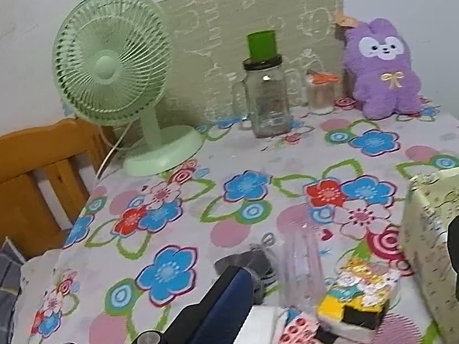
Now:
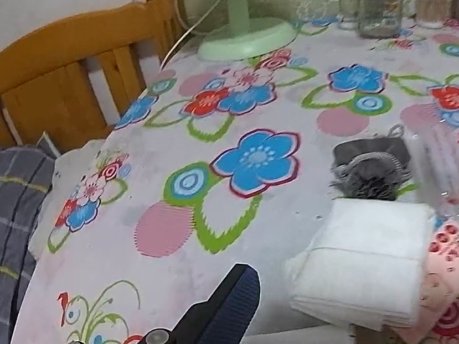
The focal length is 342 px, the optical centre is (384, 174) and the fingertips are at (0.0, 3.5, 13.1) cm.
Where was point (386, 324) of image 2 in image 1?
out of view
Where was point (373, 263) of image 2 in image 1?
out of view
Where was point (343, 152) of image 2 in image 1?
[220, 266]
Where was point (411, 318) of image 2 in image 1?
out of view
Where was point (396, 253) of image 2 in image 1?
out of view
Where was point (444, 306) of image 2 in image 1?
out of view
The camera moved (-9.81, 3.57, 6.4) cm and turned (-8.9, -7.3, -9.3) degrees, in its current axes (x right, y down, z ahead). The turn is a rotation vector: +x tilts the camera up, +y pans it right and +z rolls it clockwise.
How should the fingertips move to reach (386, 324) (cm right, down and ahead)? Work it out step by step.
Same point in image 1: out of view, so can't triangulate
Depth ≈ 16.8 cm
Right of the camera ≈ 0.1 cm
Down from the camera ≈ 7.9 cm
From the fingertips = (right, down, depth) − fingertips = (0.1, 7.9, 16.8) − (0.0, 3.5, 13.1) = (0.1, 4.4, 3.7) cm
Between the fingers? no
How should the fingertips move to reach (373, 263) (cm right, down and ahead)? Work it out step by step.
Same point in image 1: out of view, so can't triangulate
Depth ≈ 18.2 cm
Right of the camera = (x − centre x) × depth ÷ focal length = (373 − 384) × 18.2 ÷ 342 = -0.6 cm
Down from the camera = (y − centre y) × depth ÷ focal length = (263 − 174) × 18.2 ÷ 342 = 4.7 cm
From the fingertips = (right, down, depth) − fingertips = (-0.6, 4.7, 18.2) − (0.0, 3.5, 13.1) = (-0.6, 1.2, 5.1) cm
Between the fingers? no
